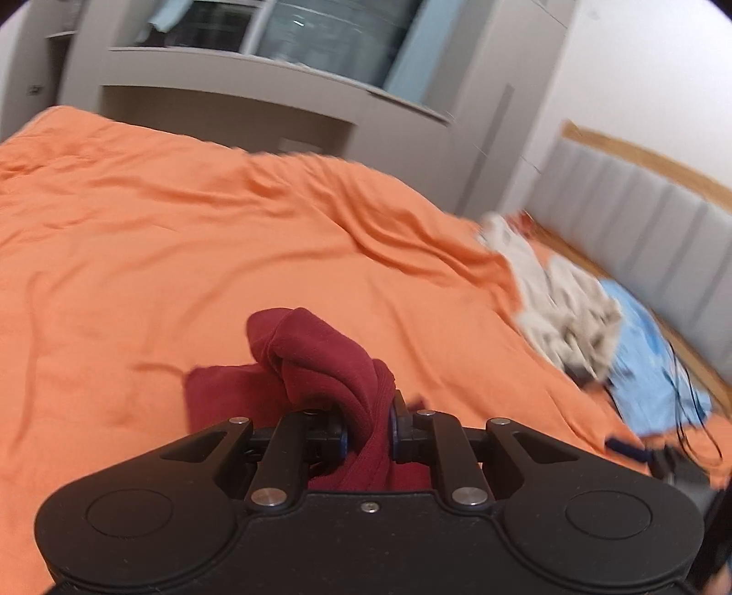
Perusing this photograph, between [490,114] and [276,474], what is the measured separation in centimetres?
209.2

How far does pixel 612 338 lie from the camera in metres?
0.590

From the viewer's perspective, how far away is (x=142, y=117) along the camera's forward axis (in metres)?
1.300

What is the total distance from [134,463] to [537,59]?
93.46 inches

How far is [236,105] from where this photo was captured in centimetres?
140.5

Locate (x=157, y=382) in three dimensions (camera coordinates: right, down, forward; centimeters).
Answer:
(-21.7, 6.8, 29.5)

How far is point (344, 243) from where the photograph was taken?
754mm

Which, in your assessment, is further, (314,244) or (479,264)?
(479,264)

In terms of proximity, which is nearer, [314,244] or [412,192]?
[314,244]

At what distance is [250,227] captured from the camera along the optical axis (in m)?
0.650

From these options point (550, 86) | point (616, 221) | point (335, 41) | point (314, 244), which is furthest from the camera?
point (335, 41)

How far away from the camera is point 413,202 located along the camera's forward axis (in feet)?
2.728

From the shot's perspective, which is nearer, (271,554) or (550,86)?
(271,554)

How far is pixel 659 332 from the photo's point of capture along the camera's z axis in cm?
63.2

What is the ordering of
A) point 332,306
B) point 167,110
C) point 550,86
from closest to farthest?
point 332,306, point 167,110, point 550,86

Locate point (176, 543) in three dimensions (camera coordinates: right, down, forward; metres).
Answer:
(-0.033, 0.039, 0.042)

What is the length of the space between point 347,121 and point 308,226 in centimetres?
109.6

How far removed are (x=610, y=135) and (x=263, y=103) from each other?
5.407 feet

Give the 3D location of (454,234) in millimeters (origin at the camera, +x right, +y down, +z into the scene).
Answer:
(209, -204, 829)

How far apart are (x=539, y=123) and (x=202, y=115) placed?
6.367ft

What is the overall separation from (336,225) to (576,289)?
2.006ft

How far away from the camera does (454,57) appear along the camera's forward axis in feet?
5.275

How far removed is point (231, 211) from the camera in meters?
0.683
